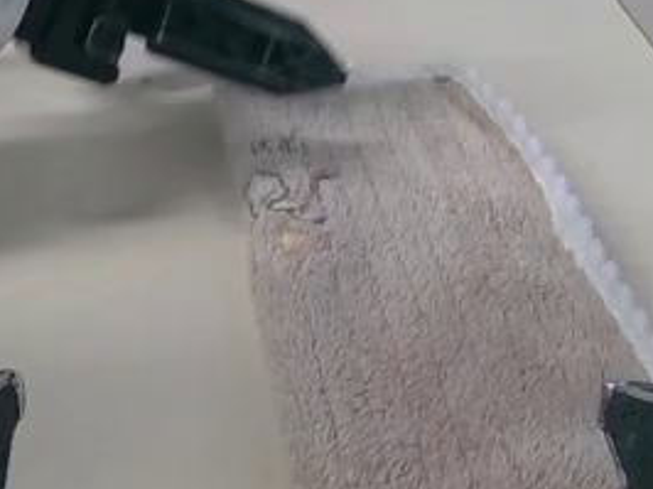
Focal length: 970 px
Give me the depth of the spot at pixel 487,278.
The depth is 297 mm.
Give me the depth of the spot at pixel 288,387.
The depth is 263 mm.
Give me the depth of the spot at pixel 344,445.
The depth is 249 mm.
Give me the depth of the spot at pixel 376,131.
The depth is 351 mm.
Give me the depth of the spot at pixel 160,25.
The depth is 319 mm.
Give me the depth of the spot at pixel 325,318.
The depth is 282 mm.
